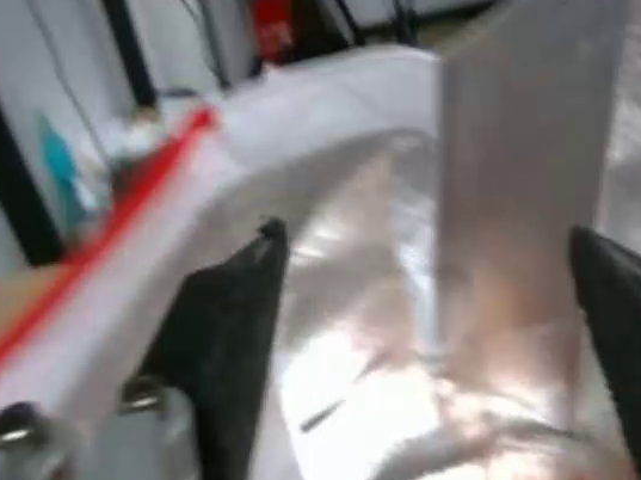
front-most of pixel <11, 217>, pixel <145, 147> - Pixel <11, 217>.
pixel <168, 67> compared to pixel <127, 45>, nearer - Pixel <127, 45>.
point-to-point distance pixel <145, 147>–pixel <11, 217> - 0.35 m.
distance between pixel <76, 78> and pixel <127, 45> - 0.14 m.
camera depth of pixel <76, 78> - 1.25 m.
